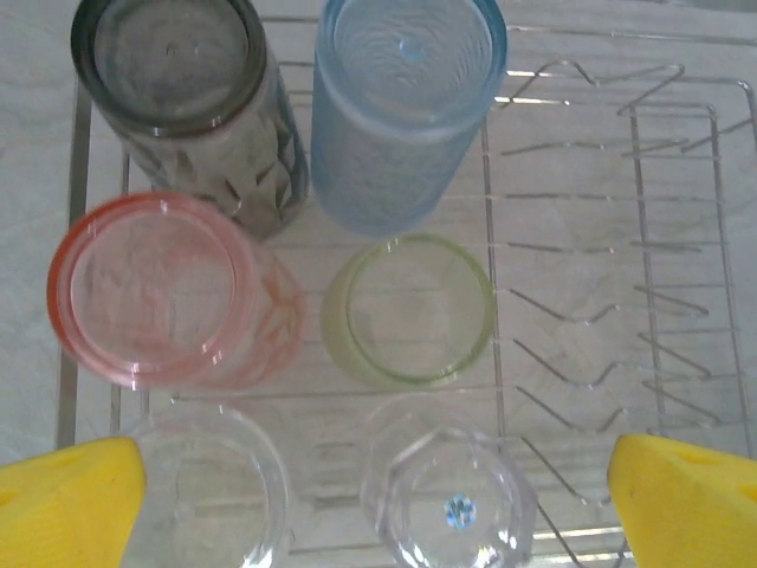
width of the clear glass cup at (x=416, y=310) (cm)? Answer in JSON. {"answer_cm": 6.6}
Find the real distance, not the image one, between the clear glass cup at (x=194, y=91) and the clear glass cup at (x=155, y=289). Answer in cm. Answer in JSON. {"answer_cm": 6.3}
